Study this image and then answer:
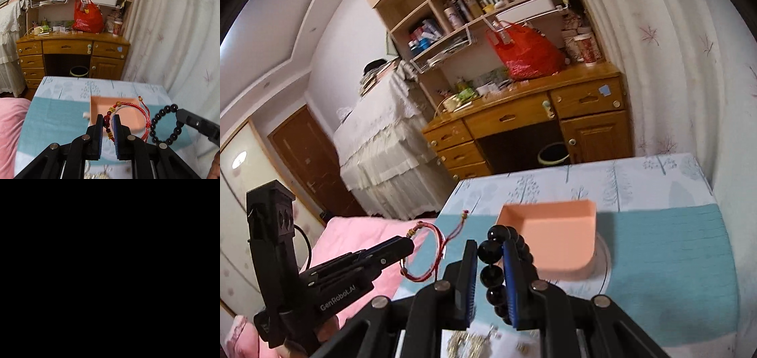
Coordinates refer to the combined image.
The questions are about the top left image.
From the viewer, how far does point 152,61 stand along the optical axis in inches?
26.30

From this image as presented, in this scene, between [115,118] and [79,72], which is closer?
[115,118]

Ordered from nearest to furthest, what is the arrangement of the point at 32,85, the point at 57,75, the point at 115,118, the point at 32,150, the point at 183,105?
the point at 115,118
the point at 32,150
the point at 183,105
the point at 32,85
the point at 57,75

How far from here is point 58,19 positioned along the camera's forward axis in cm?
101.3

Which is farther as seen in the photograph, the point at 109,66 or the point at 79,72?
the point at 79,72

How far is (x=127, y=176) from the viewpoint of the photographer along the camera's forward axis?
0.207 meters

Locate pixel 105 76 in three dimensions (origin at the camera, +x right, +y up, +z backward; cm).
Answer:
(-4.3, 14.3, -111.6)

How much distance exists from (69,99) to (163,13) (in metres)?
0.716

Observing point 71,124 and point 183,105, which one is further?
point 183,105

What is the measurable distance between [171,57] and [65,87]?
59.5 centimetres

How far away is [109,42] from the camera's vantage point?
87.2 centimetres

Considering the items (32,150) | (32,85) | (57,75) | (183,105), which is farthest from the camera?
(57,75)

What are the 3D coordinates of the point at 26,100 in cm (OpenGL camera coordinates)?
(-50.4, -6.3, -47.0)

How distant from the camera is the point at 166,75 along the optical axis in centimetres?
57.5

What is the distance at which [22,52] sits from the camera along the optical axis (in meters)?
0.722

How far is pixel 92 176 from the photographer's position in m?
0.194

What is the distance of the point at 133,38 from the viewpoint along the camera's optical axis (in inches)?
34.50

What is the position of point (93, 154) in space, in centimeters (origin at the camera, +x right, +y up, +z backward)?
(-1.2, -4.8, -6.5)

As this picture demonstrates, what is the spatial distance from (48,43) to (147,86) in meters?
0.899

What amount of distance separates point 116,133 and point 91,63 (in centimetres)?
96.8

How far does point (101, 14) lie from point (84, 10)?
0.603 ft

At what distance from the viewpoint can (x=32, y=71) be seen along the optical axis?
905 millimetres

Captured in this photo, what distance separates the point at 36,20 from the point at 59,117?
4.496ft
